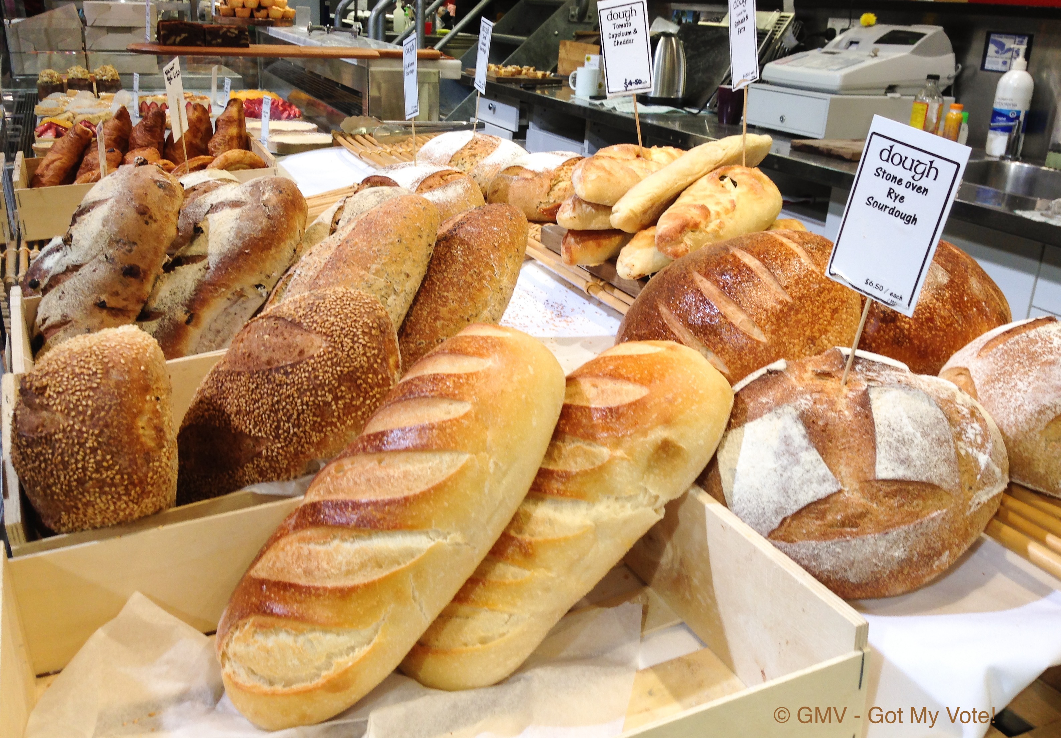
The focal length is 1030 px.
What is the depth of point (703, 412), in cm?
76.3
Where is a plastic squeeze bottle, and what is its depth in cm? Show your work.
Position in the image: (1010, 110)
Edges: (1001, 155), (1022, 56)
Size in pixels = sqrt((1022 - 1001)^2 + (155 - 56)^2) = 101 px
True size: about 22.4 cm
Depth = focal length * true size / size in pixels = 1030 * 22.4 / 101 = 228.4 cm
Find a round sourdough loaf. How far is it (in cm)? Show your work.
Position in the image: (861, 470)
Edges: (723, 438), (999, 501)
Size in pixels = sqrt((999 - 723)^2 + (501 - 438)^2) = 283 px
True size: about 20.7 cm
Depth = focal length * true size / size in pixels = 1030 * 20.7 / 283 = 75.3 cm
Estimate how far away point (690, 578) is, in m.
0.81
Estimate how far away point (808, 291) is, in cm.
89.7
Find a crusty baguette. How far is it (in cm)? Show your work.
Position in the image: (389, 528)
Edges: (245, 713), (535, 340)
Size in pixels = sqrt((535 - 245)^2 + (713 - 340)^2) = 472 px
True size: about 31.7 cm
Depth = focal length * true size / size in pixels = 1030 * 31.7 / 472 = 69.2 cm
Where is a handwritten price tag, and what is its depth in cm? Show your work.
Position in the image: (896, 213)
Edges: (872, 298), (921, 130)
Size in pixels = sqrt((921 - 872)^2 + (298 - 130)^2) = 175 px
True size: about 12.7 cm
Depth = focal length * true size / size in pixels = 1030 * 12.7 / 175 = 74.7 cm
